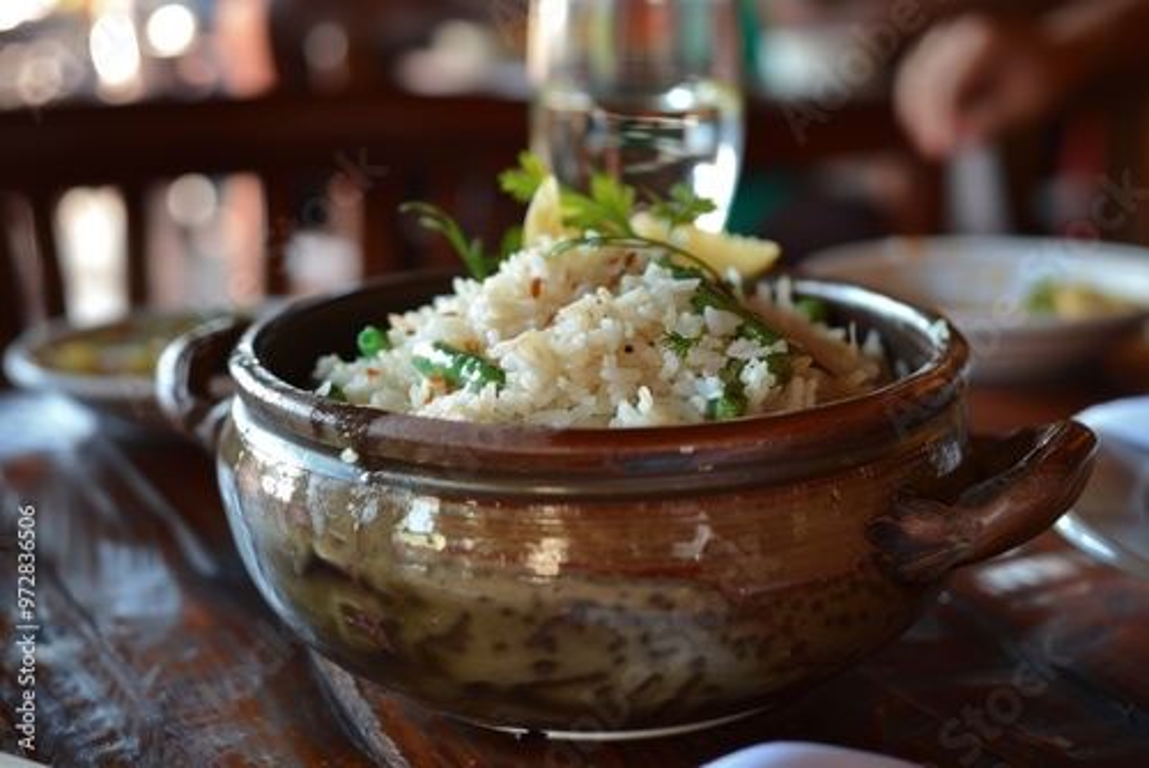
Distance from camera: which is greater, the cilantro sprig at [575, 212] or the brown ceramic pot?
The cilantro sprig.
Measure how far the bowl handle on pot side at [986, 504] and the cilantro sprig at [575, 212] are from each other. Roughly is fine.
Roughly 158 mm.
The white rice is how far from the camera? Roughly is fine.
Roughly 519 mm.
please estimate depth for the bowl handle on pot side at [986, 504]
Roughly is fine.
Roughly 500 mm.
